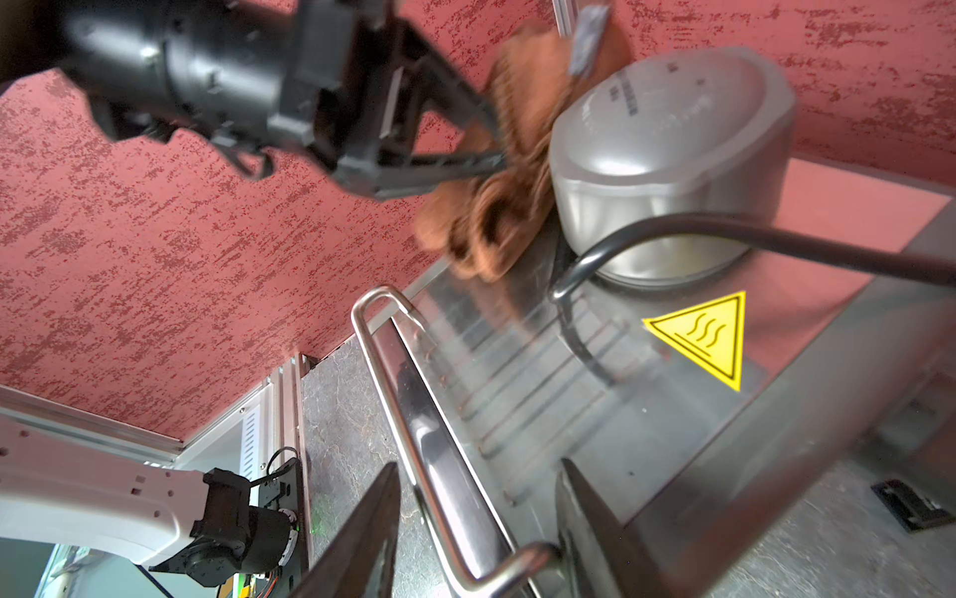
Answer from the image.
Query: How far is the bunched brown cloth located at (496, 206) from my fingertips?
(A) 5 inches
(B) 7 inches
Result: A
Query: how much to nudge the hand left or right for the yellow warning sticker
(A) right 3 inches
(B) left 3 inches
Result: A
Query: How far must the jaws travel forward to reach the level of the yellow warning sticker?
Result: 1 inch
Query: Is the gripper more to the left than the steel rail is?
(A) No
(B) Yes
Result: A
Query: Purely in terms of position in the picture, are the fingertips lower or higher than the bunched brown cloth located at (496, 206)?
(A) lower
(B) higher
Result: A
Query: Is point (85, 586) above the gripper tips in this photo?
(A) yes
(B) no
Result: B
